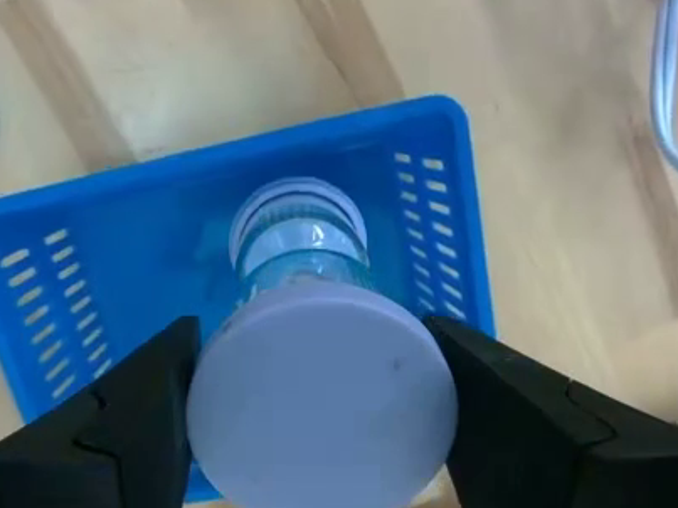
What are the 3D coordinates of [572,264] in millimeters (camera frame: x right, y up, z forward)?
(95, -4, 237)

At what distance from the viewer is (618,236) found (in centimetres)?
23.5

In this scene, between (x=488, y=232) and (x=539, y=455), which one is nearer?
(x=539, y=455)

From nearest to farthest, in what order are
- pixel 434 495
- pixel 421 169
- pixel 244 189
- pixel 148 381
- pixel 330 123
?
pixel 148 381 < pixel 330 123 < pixel 421 169 < pixel 244 189 < pixel 434 495

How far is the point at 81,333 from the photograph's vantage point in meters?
0.200

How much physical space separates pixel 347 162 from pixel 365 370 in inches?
5.20

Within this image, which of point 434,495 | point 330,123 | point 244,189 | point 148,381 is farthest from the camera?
point 434,495

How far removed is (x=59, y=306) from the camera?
0.623ft

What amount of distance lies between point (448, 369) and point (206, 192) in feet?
0.478

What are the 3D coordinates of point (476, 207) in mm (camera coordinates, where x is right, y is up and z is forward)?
(40, 14, 167)

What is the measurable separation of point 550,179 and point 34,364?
20.4cm

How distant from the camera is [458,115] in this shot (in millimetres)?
158

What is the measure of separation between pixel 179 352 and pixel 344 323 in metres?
0.026

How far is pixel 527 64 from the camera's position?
8.39 inches

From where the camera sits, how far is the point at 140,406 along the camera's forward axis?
0.067 meters

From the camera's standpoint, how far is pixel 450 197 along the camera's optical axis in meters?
0.172

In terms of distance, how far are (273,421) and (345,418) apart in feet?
0.040

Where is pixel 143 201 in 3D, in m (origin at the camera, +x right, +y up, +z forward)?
(-0.077, 0.021, 0.209)

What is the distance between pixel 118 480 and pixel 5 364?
0.438ft

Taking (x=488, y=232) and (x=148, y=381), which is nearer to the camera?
(x=148, y=381)

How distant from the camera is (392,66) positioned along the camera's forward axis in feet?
0.684

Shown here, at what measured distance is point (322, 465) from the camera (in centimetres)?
9.5

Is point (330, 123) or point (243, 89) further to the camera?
point (243, 89)
